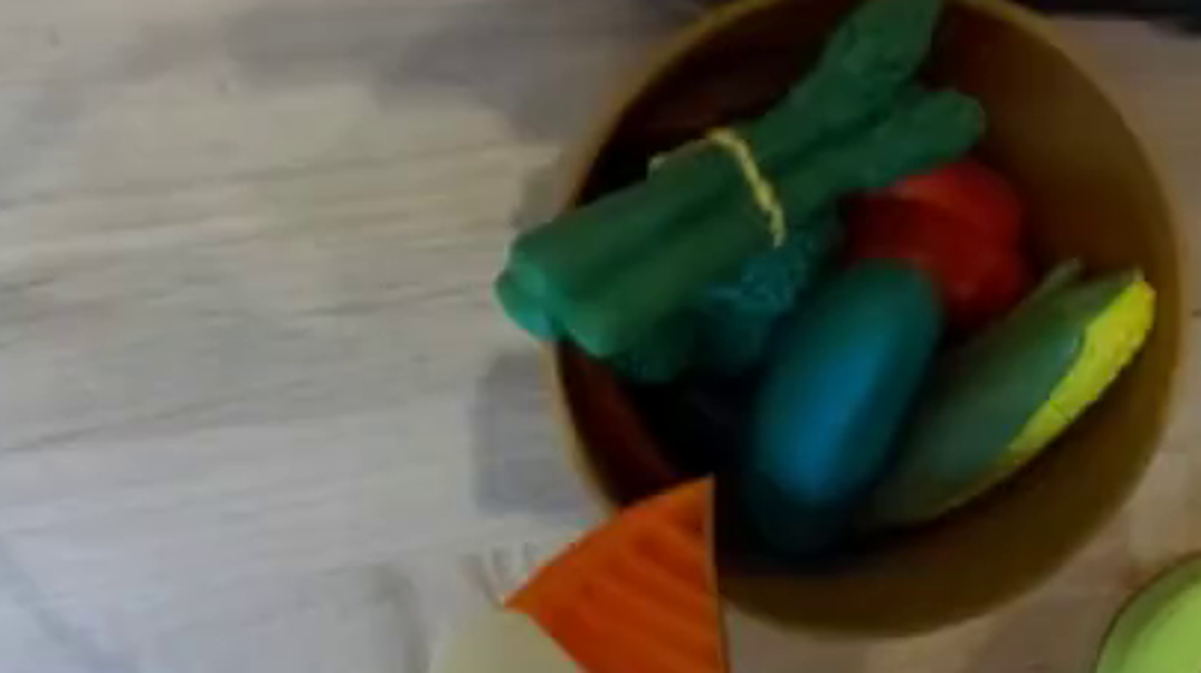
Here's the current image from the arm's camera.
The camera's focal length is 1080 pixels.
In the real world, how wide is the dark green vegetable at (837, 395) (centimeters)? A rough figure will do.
3 centimeters
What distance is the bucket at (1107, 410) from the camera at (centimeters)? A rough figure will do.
25 centimeters
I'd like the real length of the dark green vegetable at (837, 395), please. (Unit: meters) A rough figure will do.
0.07 meters
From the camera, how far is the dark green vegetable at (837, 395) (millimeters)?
232 millimeters
